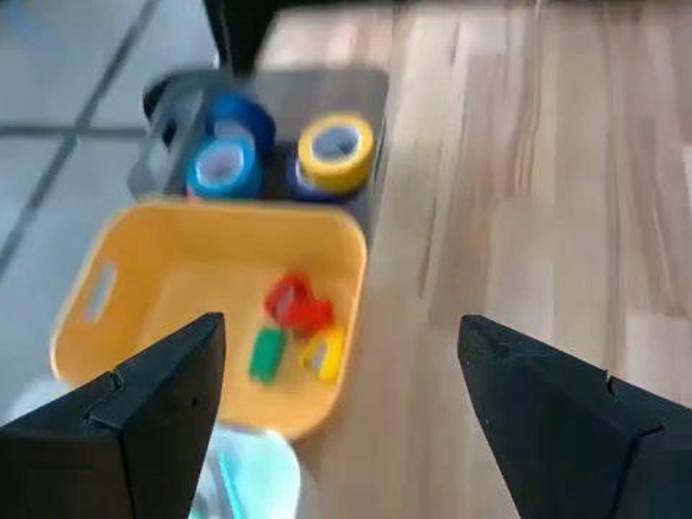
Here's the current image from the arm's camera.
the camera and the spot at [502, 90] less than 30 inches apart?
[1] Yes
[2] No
1
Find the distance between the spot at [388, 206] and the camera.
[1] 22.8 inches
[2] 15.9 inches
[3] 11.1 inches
2
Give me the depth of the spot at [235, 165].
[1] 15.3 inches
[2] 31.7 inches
1
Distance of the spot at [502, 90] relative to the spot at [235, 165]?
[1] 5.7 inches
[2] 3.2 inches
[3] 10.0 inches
3
